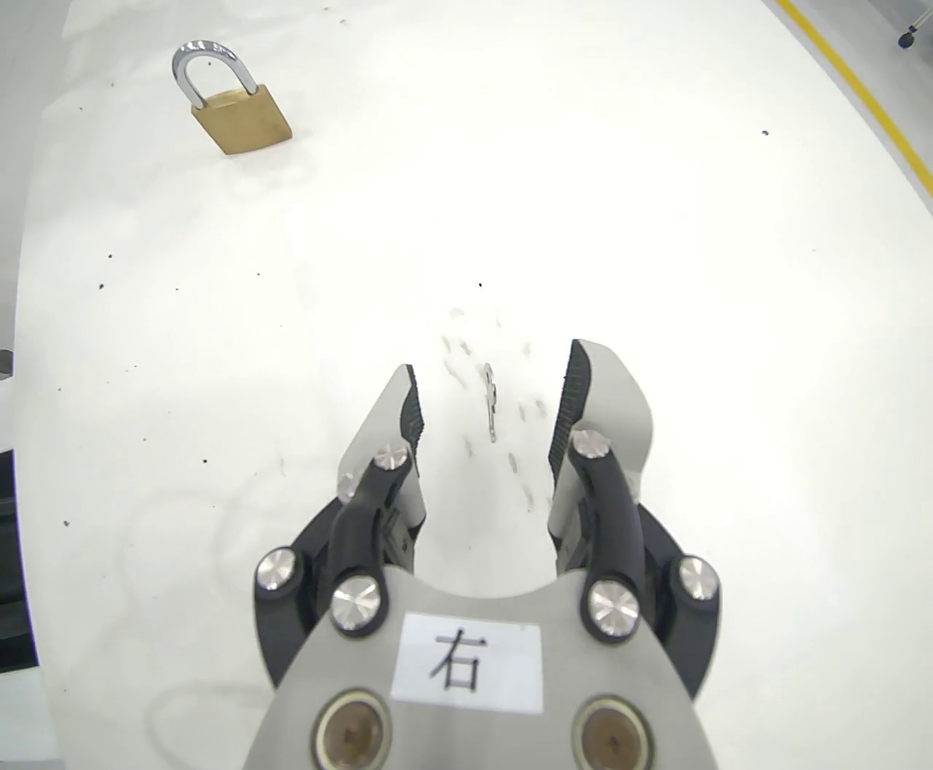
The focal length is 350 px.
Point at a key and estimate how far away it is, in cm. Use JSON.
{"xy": [490, 400], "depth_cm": 16.6}
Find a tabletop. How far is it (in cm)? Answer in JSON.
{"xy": [656, 219], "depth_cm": 18.9}
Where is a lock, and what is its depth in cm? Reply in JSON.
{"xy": [243, 125], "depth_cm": 20.0}
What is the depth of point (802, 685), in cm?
13.2
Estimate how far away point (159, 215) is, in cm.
20.9
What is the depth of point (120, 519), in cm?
16.4
